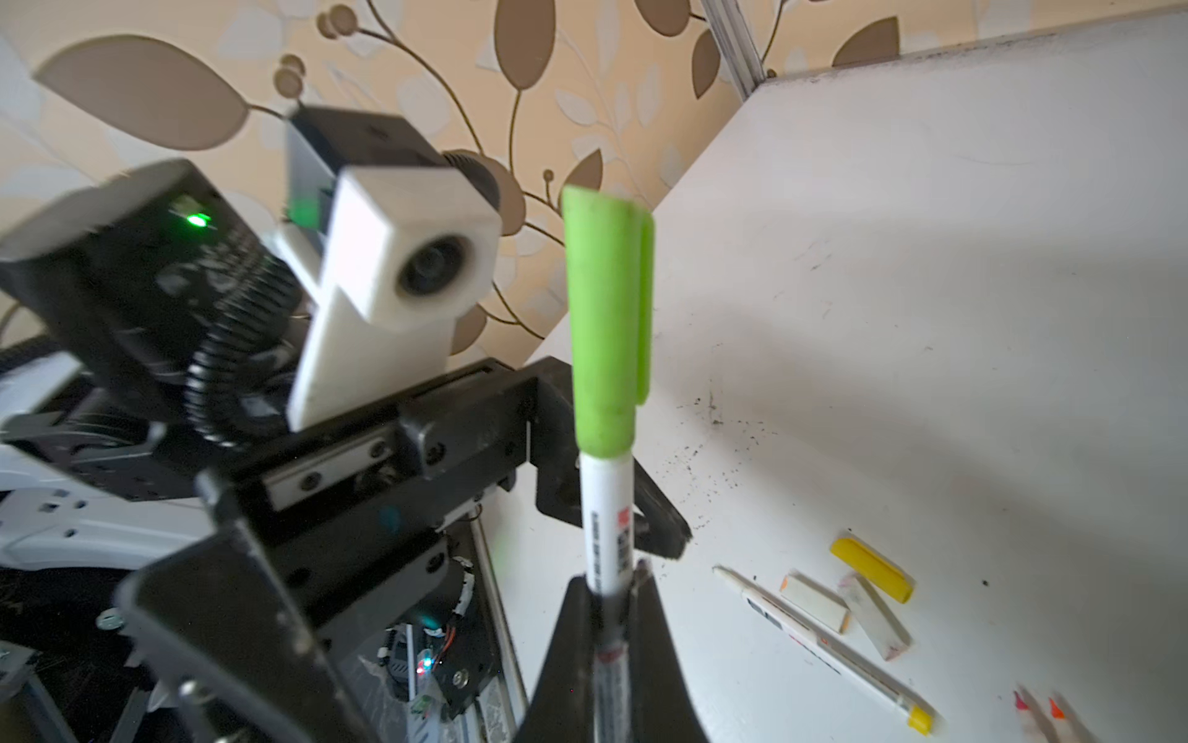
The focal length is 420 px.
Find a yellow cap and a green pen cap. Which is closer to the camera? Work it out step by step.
Yellow cap: at (917, 721), depth ~ 19.9 cm
Green pen cap: at (608, 225), depth ~ 5.9 cm
Compare the depths: 5.9 < 19.9
Closer: green pen cap
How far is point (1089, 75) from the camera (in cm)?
32.9
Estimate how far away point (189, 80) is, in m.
0.43
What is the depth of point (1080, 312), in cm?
25.0
